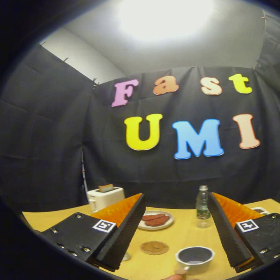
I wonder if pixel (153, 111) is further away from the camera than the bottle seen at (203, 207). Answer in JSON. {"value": true}
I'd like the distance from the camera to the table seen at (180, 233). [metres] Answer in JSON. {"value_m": 0.335}
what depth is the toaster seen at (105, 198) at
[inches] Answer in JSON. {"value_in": 20.6}
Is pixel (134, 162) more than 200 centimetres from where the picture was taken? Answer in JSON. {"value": false}
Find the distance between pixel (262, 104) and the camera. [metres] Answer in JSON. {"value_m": 0.582}
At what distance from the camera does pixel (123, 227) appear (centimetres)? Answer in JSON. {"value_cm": 7.5}
